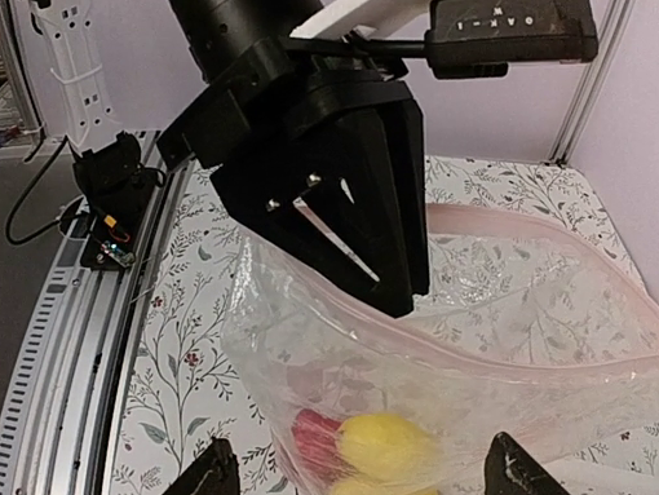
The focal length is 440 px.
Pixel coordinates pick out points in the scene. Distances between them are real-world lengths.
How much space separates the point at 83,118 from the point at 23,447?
1.204ft

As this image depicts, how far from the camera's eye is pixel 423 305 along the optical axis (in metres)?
0.514

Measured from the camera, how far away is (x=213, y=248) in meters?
0.569

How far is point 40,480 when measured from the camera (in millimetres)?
345

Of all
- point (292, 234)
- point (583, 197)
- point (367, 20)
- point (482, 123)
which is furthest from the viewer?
point (482, 123)

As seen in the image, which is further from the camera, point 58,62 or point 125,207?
point 125,207

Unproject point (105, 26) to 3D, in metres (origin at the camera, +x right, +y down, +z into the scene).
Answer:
(-0.374, -0.357, 0.597)

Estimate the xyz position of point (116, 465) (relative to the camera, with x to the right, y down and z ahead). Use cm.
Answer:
(-21.6, 21.9, 37.2)

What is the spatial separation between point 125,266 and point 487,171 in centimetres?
58.6

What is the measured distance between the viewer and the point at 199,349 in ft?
1.542

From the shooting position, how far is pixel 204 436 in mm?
404

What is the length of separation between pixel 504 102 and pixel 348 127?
69.4 cm

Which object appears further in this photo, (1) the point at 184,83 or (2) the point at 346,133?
(1) the point at 184,83

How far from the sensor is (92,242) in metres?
0.545

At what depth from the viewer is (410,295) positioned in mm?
165

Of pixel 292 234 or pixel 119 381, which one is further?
pixel 119 381

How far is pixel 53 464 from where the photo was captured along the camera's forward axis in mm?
360

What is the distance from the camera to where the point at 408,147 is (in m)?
0.164

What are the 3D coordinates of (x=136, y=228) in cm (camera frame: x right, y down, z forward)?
(-26.9, -2.5, 57.3)

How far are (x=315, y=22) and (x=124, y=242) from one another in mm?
502

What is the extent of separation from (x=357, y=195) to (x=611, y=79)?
729 millimetres

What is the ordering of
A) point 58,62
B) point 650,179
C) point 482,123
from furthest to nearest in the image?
point 482,123 → point 650,179 → point 58,62

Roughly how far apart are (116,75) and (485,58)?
73.2cm
